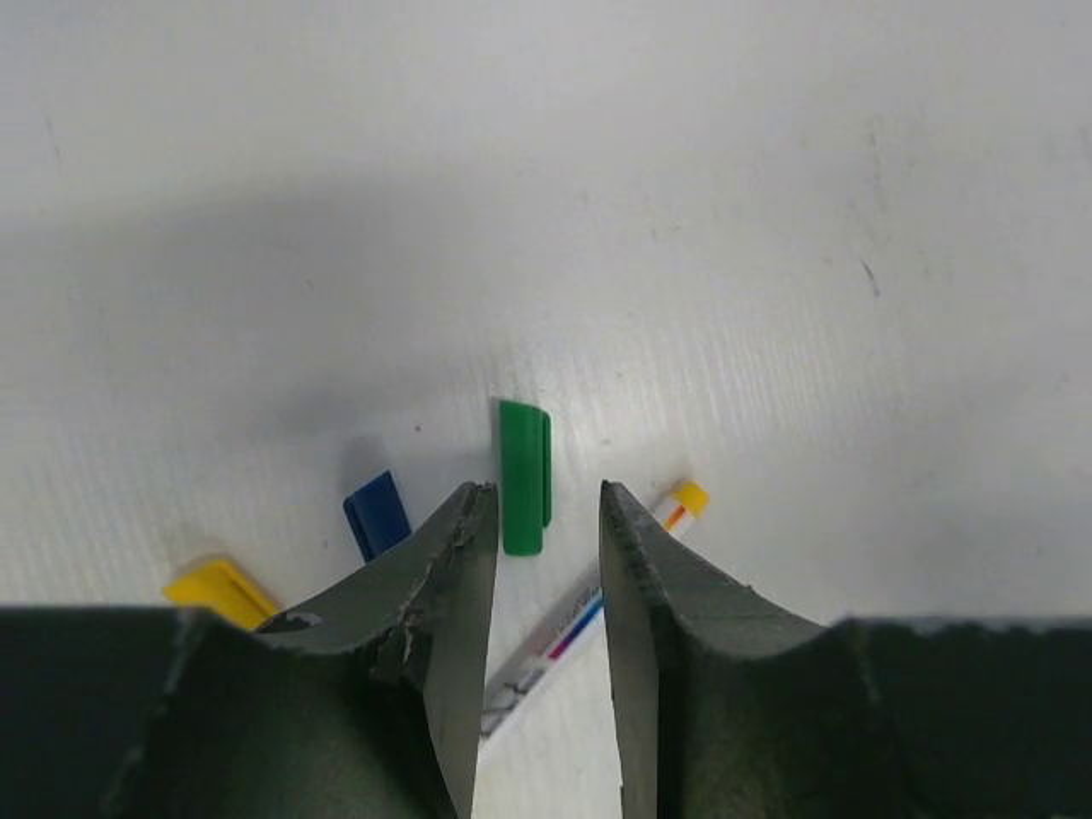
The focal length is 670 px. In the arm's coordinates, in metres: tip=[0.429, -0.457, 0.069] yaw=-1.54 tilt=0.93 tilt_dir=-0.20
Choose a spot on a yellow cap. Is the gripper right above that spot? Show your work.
Yellow cap: at (688, 493)
Going straight down, the gripper lands at: (515, 485)
Error right in the picture ≈ 0.050 m
Error up in the picture ≈ -0.003 m
Picture right, in the arm's axes = (cos(yaw), sin(yaw)) = (cos(-1.54), sin(-1.54)) = (0.031, -1.000)
Picture up, in the arm's axes = (-sin(yaw), cos(yaw)) = (1.000, 0.031)
Move = error right * picture right + error up * picture up = 0.050 * (0.031, -1.000) + (-0.003) * (1.000, 0.031) = (-0.001, -0.050) m
Target = tip + move = (0.429, -0.457) + (-0.001, -0.050) = (0.428, -0.507) m
Length of the move = sqrt((-0.001)^2 + (-0.050)^2) = 0.050 m
Lined up (within 0.02 m)? 0.050 >= 0.02, so no
